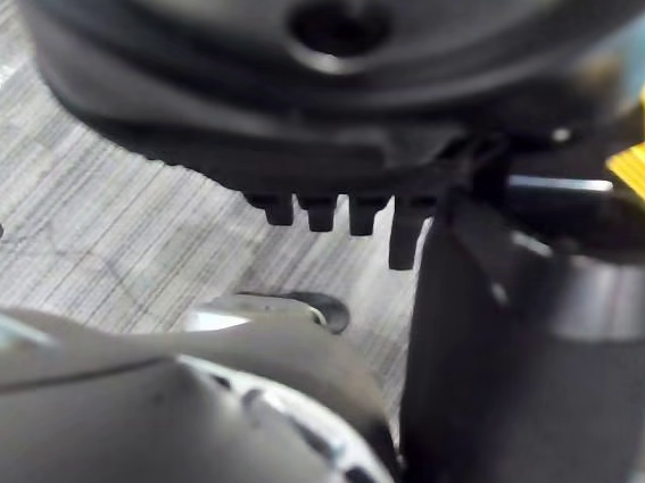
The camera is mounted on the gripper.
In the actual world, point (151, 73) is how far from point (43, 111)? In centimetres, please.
about 73.5 cm
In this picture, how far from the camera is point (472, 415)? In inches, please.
about 1.8 in
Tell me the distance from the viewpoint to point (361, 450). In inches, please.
about 2.3 in
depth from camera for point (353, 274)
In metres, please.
about 0.622 m
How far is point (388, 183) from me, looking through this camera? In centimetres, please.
about 6.1 cm
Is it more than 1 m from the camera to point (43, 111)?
nope
